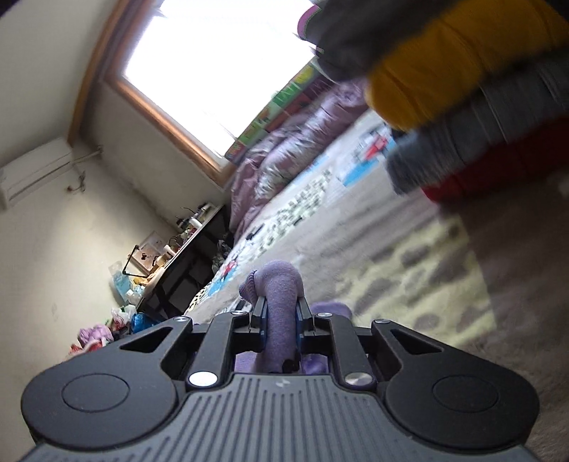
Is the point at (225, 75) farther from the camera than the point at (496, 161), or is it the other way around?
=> The point at (225, 75)
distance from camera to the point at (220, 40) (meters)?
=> Approx. 1.35 m
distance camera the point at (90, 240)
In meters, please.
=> Approx. 1.70 m
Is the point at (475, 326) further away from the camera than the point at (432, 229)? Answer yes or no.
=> No
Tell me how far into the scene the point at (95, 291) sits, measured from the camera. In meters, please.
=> Approx. 1.56 m
